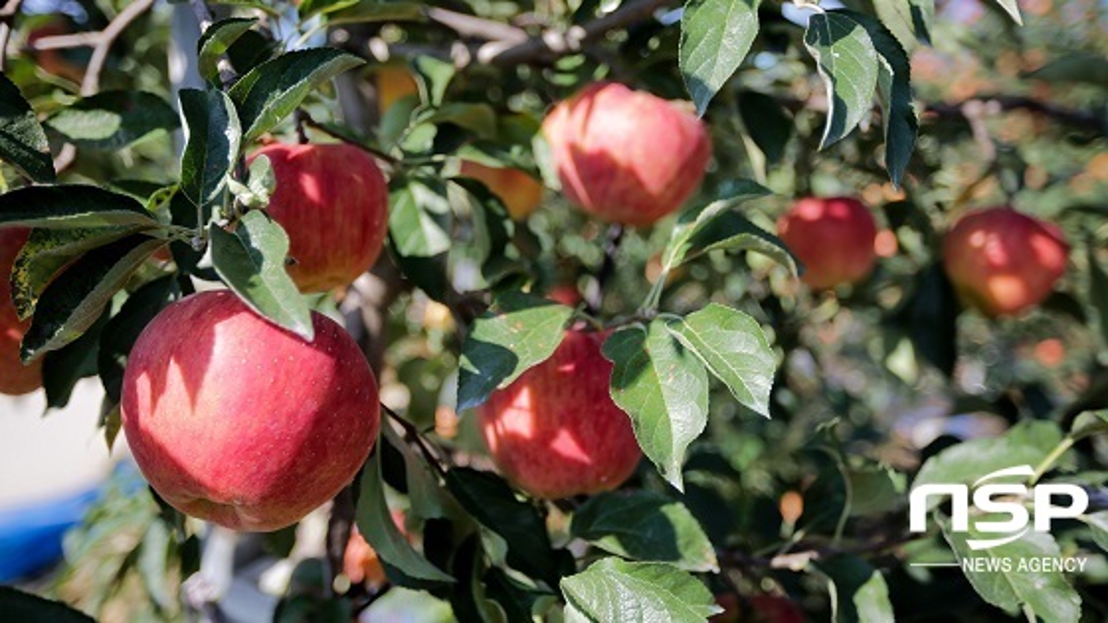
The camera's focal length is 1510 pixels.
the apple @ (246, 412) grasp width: 3.6 inches
